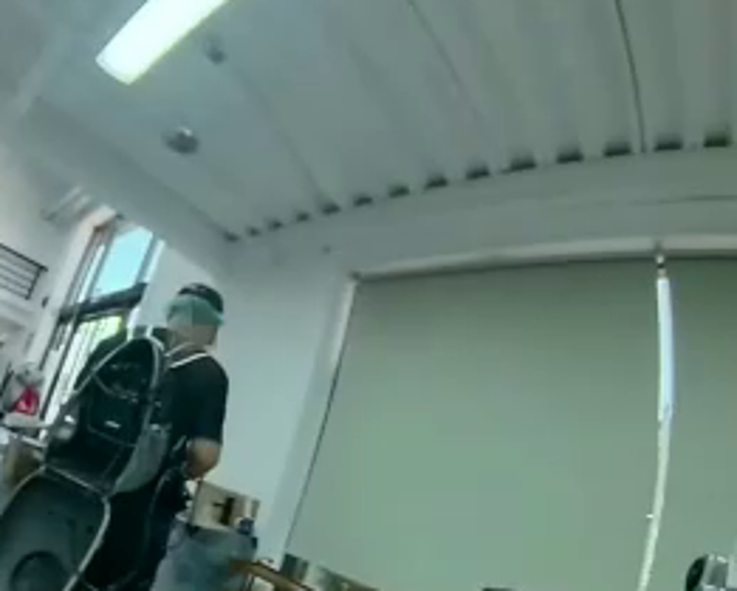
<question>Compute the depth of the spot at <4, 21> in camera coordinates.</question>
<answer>about 1.56m</answer>
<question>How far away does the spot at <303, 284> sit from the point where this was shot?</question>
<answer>about 2.92m</answer>
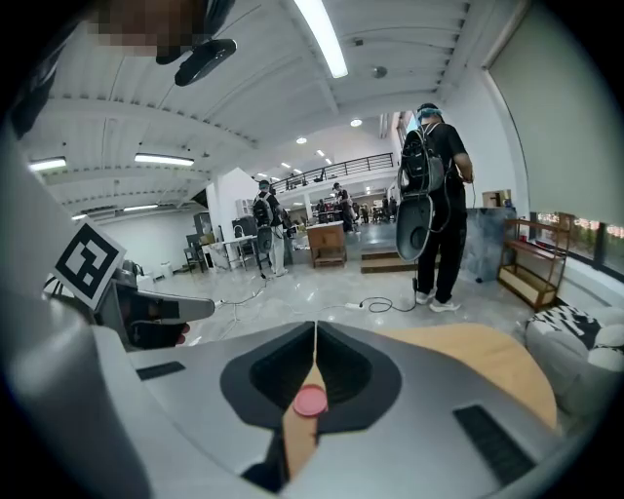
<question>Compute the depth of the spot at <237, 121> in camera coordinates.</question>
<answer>about 1.86m</answer>
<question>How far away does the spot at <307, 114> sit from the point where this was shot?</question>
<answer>about 2.11m</answer>
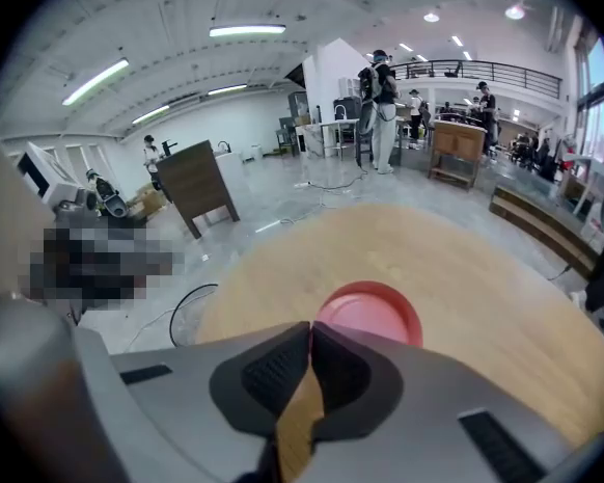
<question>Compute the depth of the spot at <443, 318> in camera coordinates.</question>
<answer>about 0.13m</answer>
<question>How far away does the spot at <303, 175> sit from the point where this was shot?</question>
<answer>about 2.35m</answer>
